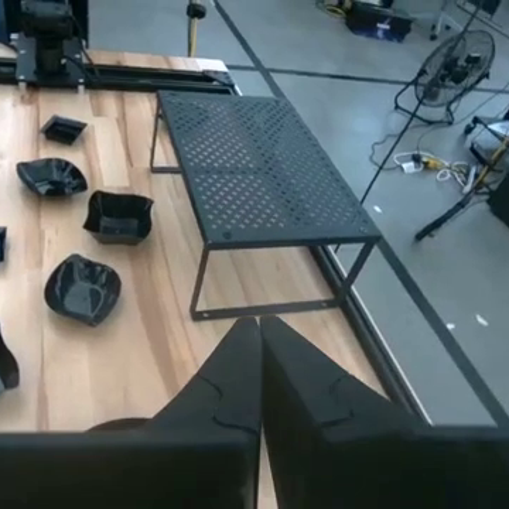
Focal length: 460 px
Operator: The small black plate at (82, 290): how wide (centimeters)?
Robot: 8.3cm
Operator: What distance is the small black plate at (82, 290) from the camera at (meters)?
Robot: 0.540m
